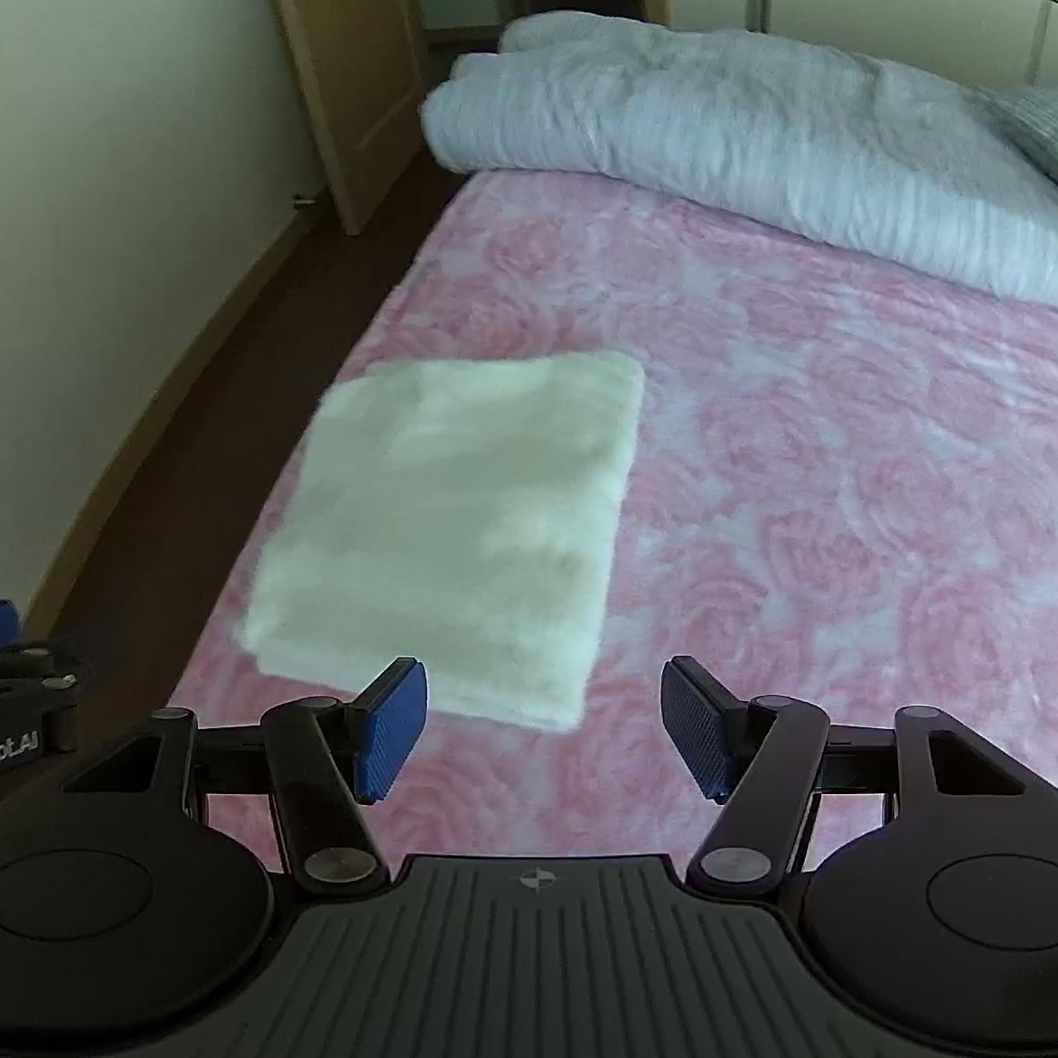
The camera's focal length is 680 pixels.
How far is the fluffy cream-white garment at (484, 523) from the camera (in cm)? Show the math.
True size ≈ 22.0 cm
Opposite edges: (296, 488), (612, 547)
Apparent size = √((612 - 296)² + (547 - 488)²) = 321 px
Distance from the camera = focal length × true size / apparent size = 680 × 22.0 / 321 = 46.6 cm
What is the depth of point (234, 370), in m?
1.526
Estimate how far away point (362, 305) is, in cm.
164.1
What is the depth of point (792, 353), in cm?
57.7
